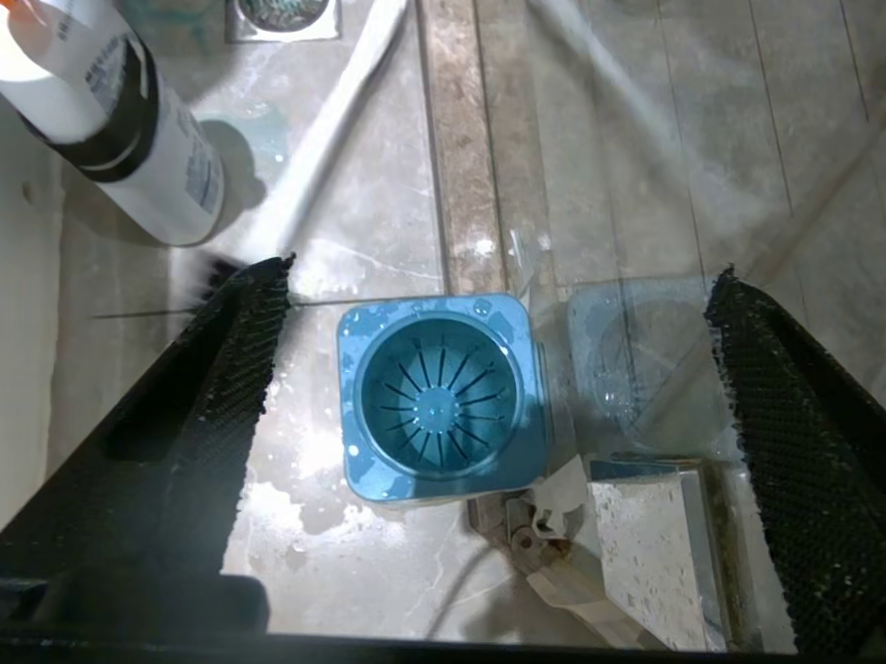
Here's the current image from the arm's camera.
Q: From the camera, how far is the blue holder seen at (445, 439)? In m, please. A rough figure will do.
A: Approx. 0.34 meters.
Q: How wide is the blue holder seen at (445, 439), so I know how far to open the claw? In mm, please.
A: Approx. 101 millimeters.
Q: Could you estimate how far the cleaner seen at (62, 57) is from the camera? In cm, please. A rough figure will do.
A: Approx. 31 centimeters.
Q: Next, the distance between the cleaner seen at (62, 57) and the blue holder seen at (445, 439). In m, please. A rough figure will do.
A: Approx. 0.27 meters.
